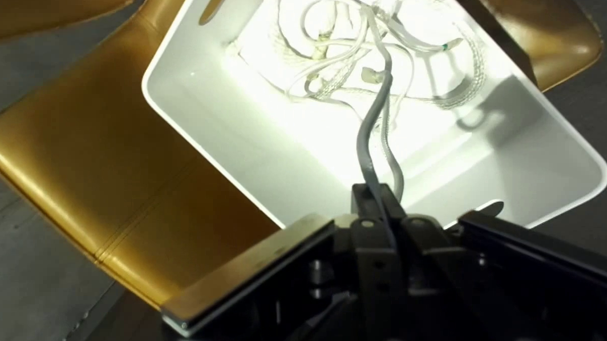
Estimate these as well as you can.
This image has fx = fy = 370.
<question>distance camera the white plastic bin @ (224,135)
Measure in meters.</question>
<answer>around 0.463 m</answer>
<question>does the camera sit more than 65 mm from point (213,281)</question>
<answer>yes</answer>
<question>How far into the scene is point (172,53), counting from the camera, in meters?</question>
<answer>around 0.419 m</answer>
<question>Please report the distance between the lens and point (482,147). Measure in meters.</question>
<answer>around 0.473 m</answer>
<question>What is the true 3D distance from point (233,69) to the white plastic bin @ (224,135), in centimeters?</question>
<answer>around 11.6 cm</answer>
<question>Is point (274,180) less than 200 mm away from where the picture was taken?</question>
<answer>no</answer>
